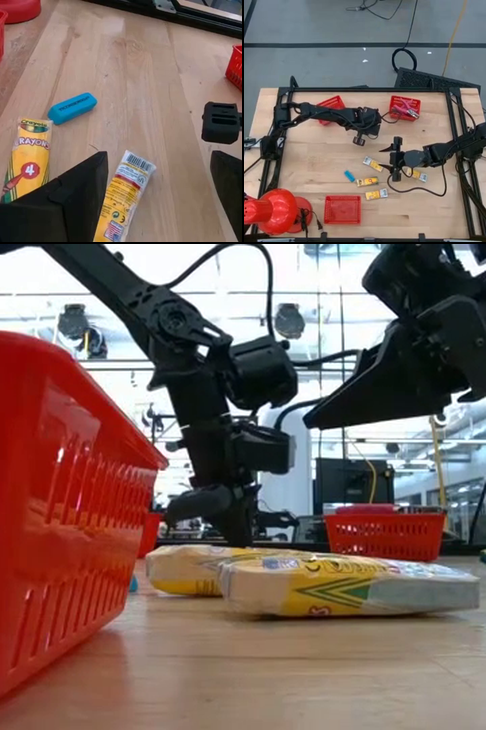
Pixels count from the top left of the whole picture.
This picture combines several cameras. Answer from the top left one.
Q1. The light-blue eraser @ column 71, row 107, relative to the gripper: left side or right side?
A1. The light-blue eraser @ column 71, row 107? left.

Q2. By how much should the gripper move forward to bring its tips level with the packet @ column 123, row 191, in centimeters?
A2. Something like 6.3 cm.

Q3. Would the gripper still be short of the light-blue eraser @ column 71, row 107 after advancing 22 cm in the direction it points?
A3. no

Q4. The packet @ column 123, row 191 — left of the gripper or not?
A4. yes

